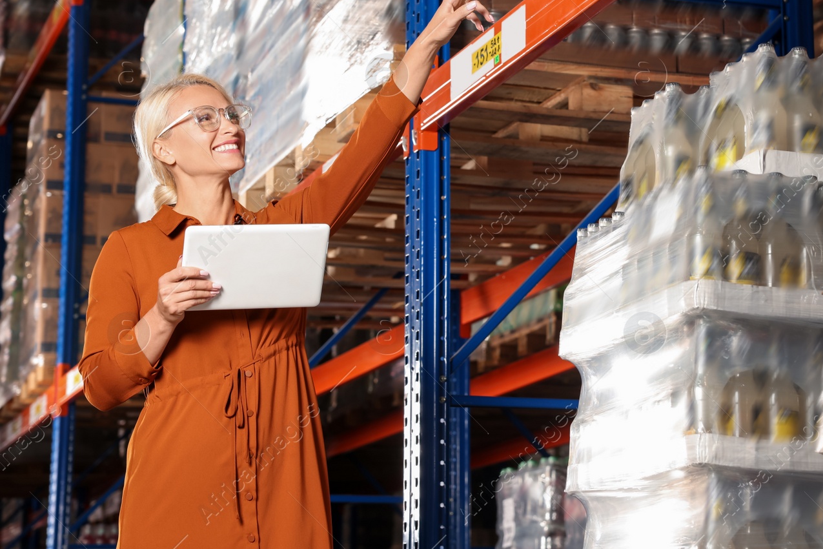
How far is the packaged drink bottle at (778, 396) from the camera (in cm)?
261.7
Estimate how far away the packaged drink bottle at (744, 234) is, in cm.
261.9
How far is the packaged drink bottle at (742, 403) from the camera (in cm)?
258.2
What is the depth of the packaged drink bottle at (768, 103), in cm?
282.2
